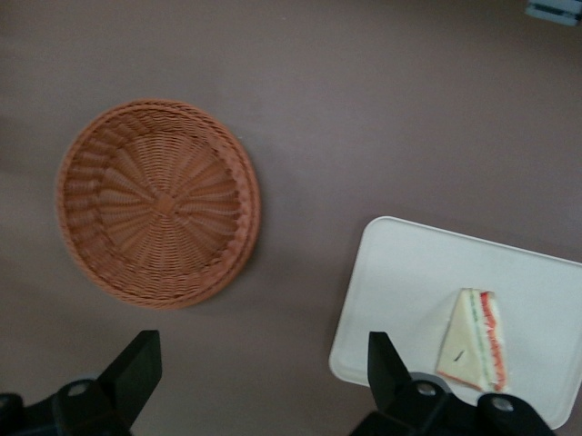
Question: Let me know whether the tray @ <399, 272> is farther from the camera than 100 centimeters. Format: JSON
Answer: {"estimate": false}

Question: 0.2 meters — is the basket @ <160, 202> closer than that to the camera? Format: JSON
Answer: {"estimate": false}

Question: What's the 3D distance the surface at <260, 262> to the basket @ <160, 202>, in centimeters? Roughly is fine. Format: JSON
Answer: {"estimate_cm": 18}

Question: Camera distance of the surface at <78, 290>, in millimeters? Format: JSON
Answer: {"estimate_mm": 564}

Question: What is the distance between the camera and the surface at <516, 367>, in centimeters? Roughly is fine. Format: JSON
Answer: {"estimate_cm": 54}

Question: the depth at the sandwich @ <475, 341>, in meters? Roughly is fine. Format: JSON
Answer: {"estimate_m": 0.54}

